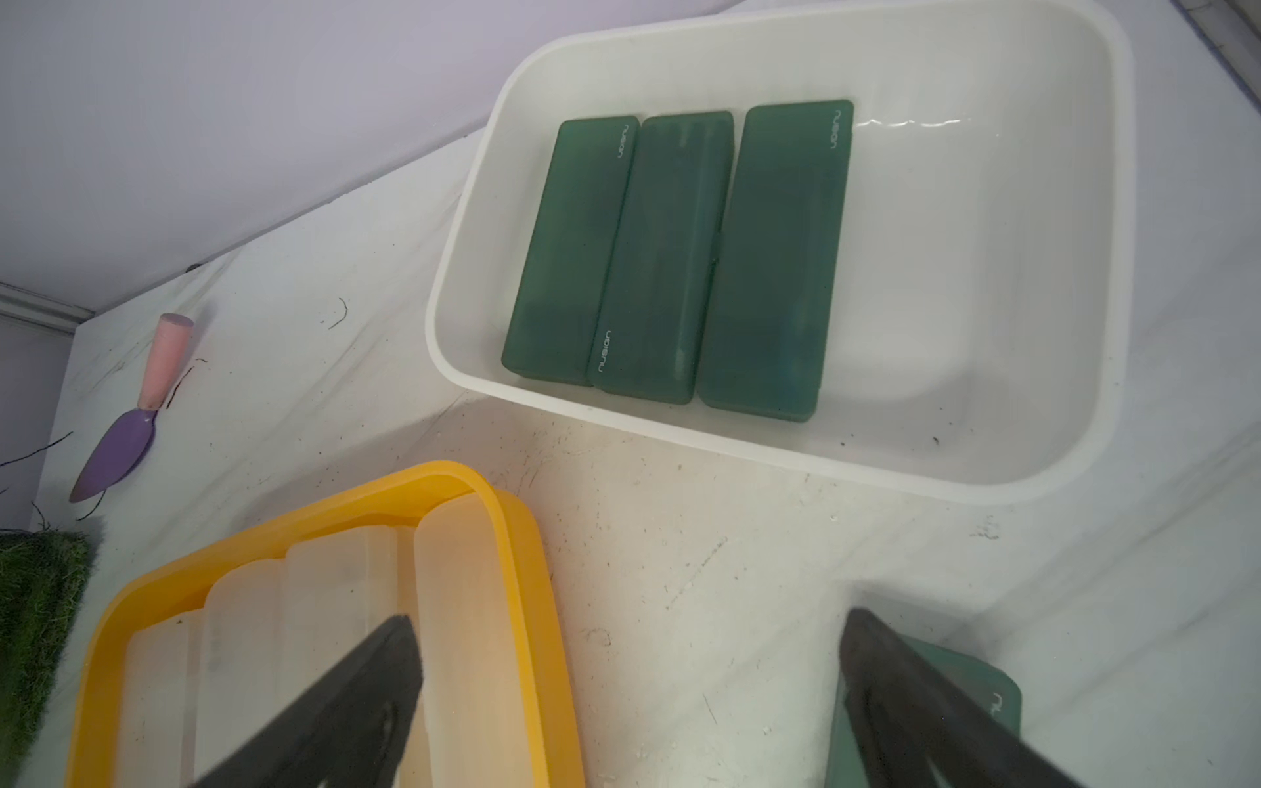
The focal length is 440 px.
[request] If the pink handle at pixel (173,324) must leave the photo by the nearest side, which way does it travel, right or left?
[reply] Left
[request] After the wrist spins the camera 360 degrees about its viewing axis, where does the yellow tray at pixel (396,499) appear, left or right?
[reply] Left
